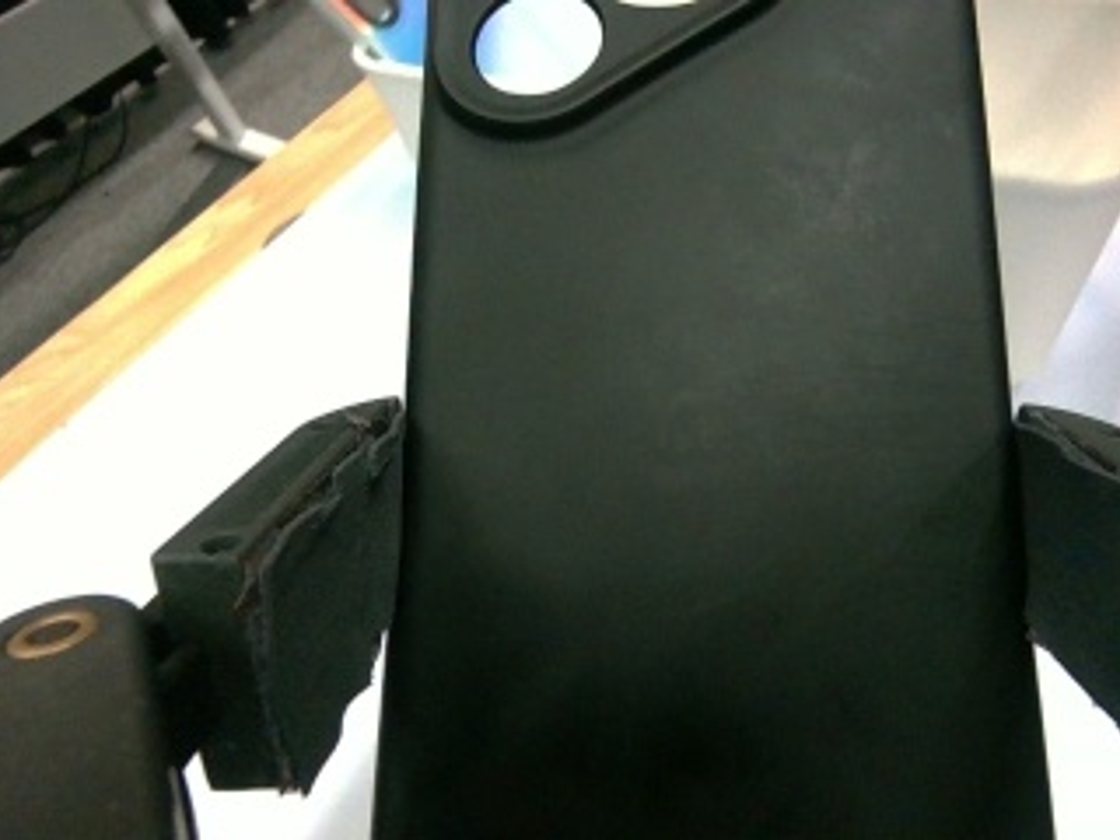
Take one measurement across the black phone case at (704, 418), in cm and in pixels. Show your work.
Real span ≈ 6.9 cm
Edges: (411, 418), (1009, 418)
Span in the image = 1009 - 411 = 598 px
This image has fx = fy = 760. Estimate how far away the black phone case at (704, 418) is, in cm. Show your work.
Depth = focal length · real span / span in the image = 760 · 6.9 / 598 = 8.8 cm
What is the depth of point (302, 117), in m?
1.741
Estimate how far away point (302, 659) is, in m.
0.068
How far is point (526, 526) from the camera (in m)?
0.085
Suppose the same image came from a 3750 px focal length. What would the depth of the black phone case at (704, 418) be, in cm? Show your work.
Depth = focal length · real span / span in the image = 3750 · 6.9 / 598 = 43.3 cm
